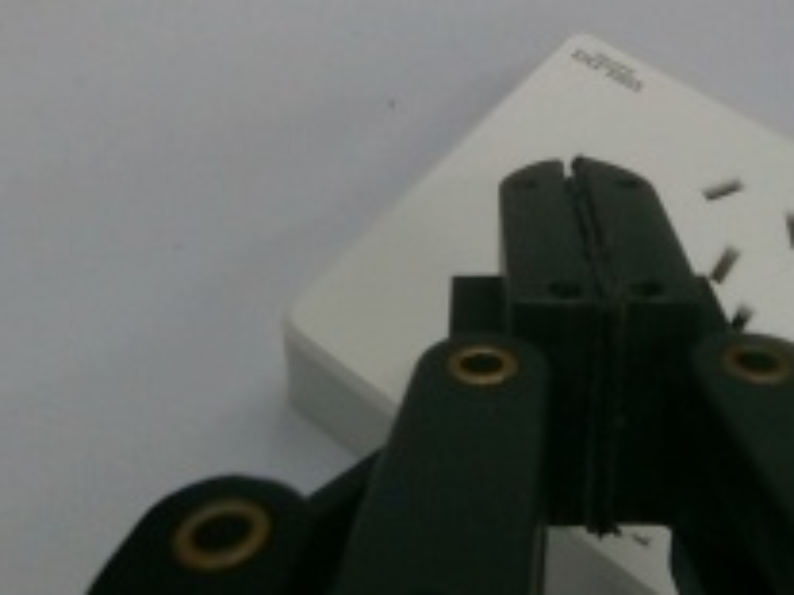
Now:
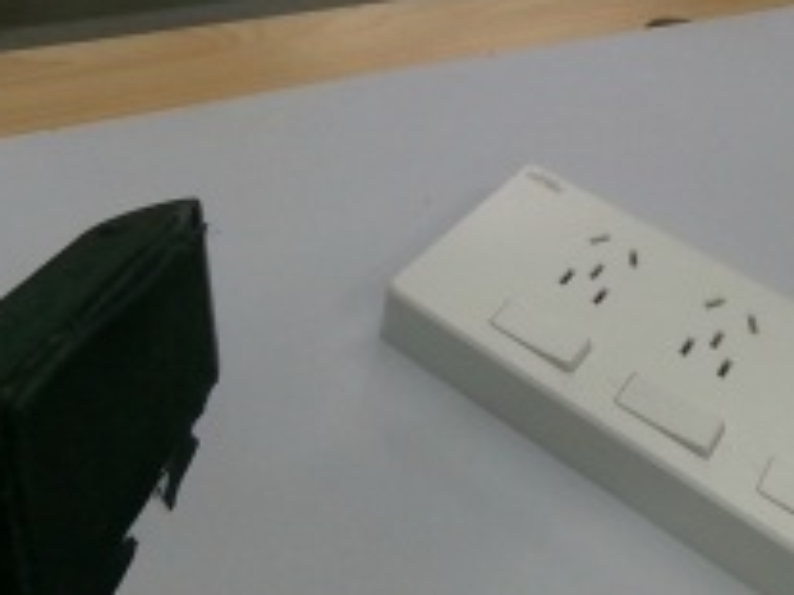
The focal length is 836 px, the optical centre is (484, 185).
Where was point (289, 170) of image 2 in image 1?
[142, 50]
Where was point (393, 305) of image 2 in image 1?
[298, 359]
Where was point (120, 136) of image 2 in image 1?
out of view
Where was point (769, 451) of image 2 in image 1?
out of view
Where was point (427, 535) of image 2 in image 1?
out of view
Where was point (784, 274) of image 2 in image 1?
out of view
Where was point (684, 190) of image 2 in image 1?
out of view
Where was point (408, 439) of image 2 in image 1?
out of view
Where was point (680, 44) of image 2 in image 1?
out of view
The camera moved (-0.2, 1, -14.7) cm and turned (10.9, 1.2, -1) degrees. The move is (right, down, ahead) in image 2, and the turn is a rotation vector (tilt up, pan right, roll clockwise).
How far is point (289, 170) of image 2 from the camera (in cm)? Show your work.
Match in image 1: (142, 50)
Lens distortion: small
With the camera's turn undone = (142, 50) rotated by (-10.9, -1.2, 1) degrees = (127, 204)
Disparity in x = 127 − 289 = -162 px
Pixels from centre = 127 − 484 = -357 px
Depth = (focal length × move right − pixels from centre × move ahead) / disparity = (836 × (-0.2) − (-357) × (-14.7)) / (-162) = (-167.2 − 5247.9) / (-162) = -5415.1 / (-162) = 33.4 cm
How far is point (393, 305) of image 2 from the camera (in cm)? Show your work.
Match in image 1: (298, 359)
Lens distortion: small
With the camera's turn undone = (298, 359) rotated by (-10.9, -1.2, 1) degrees = (263, 532)
Disparity in y = 532 − 305 = 227 px
Pixels from centre = 532 − 185 = 347 px
Depth = (focal length × move down − pixels from centre × move ahead) / disparity = (836 × 1 − 347 × (-14.7)) / 227 = (836 − (-5100.9)) / 227 = 5936.9 / 227 = 26.2 cm
